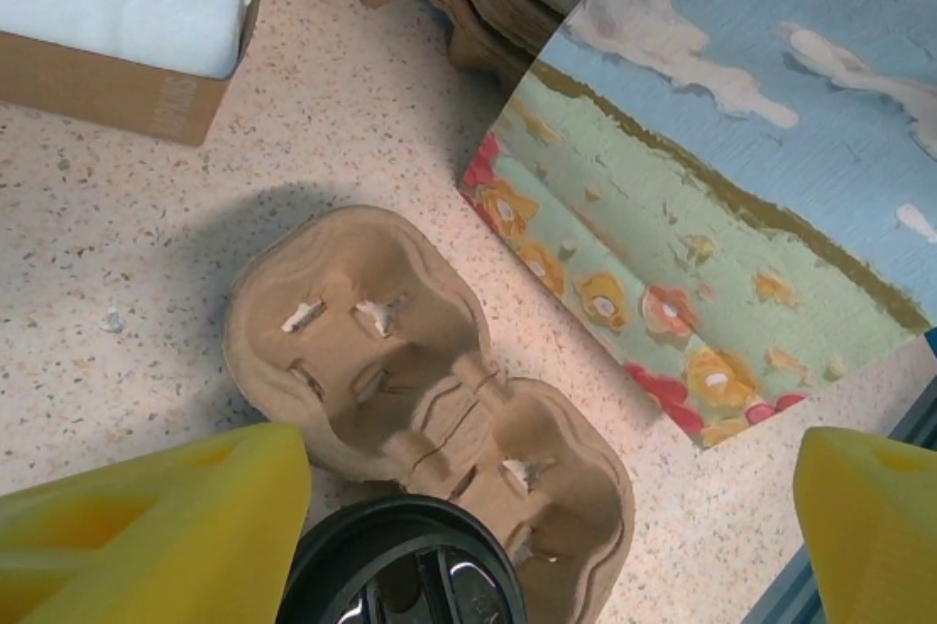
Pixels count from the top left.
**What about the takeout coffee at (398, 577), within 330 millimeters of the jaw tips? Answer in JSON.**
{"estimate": true}

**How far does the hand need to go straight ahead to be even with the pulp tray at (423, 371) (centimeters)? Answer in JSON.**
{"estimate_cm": 17.7}

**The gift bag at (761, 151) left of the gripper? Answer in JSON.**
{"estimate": false}

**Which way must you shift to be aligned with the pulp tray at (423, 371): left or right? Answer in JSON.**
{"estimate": "left"}

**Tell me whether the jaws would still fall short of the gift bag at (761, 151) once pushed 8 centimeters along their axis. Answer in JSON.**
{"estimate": true}

